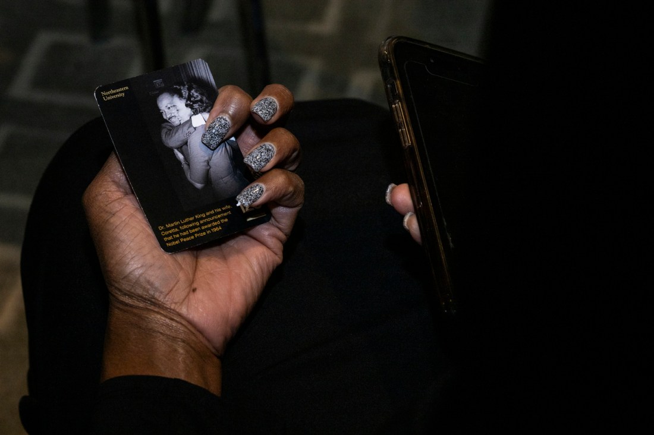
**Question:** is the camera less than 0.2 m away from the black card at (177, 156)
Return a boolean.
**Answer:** false

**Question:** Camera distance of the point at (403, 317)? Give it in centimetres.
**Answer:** 45.1 cm

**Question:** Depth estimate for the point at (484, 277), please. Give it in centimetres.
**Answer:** 37.3 cm

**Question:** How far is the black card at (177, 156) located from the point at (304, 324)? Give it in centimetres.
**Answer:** 10.4 cm

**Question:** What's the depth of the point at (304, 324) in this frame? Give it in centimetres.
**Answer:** 44.1 cm

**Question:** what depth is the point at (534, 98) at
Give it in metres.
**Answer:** 0.330 m

